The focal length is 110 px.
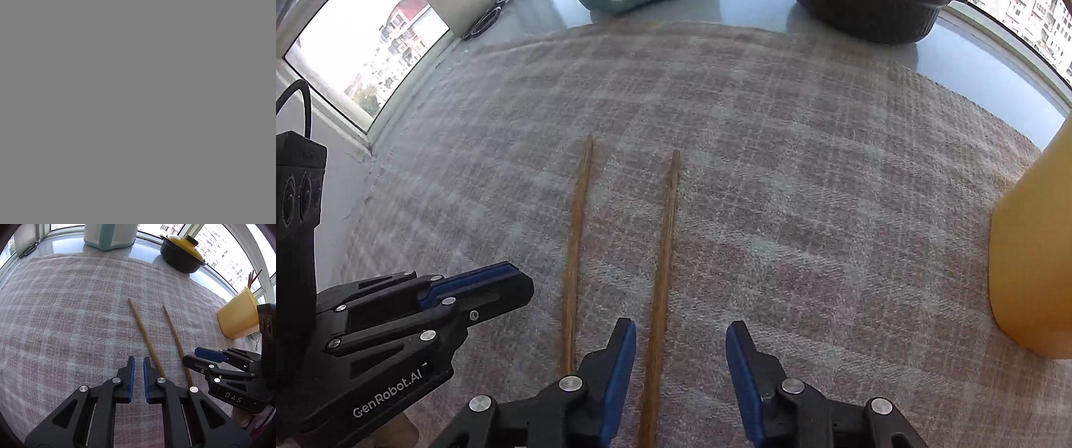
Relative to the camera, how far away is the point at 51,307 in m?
0.12

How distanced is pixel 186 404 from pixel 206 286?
408 mm

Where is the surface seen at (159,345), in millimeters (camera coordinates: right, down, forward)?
(32, 20, 157)

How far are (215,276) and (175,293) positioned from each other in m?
0.51

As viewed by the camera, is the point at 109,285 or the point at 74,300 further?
the point at 109,285

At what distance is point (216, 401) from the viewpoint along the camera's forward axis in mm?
152

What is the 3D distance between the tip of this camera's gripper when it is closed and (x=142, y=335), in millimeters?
40

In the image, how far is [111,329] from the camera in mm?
144

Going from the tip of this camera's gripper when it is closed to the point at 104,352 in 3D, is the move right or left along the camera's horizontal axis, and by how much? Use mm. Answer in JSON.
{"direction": "left", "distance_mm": 43}

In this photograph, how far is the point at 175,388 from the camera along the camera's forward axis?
67 millimetres

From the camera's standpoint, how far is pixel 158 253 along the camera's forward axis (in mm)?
294

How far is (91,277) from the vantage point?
0.545ft

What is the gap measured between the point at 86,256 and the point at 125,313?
0.19 m

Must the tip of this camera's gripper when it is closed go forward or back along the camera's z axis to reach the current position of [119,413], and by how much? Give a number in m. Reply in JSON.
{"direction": "back", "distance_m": 0.026}

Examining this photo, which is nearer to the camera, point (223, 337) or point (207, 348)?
point (207, 348)

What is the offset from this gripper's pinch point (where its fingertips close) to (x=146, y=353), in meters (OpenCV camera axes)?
(0.012, -0.006, 0.017)

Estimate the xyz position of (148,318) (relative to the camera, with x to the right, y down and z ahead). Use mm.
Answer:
(16, -22, 169)

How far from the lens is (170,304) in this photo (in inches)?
7.85

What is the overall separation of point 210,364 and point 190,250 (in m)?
0.30

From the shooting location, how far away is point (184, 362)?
141 mm

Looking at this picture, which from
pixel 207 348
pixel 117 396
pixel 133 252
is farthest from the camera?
pixel 133 252

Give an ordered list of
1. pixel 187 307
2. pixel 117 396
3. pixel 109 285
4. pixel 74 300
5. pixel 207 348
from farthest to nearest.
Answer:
pixel 187 307, pixel 207 348, pixel 109 285, pixel 74 300, pixel 117 396

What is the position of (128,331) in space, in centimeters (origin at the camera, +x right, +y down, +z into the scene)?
(-1.4, -0.2, 15.0)

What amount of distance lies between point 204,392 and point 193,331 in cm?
12.7

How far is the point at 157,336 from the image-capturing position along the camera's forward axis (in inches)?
6.41

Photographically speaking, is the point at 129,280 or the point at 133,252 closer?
the point at 129,280

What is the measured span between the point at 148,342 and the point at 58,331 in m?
0.13
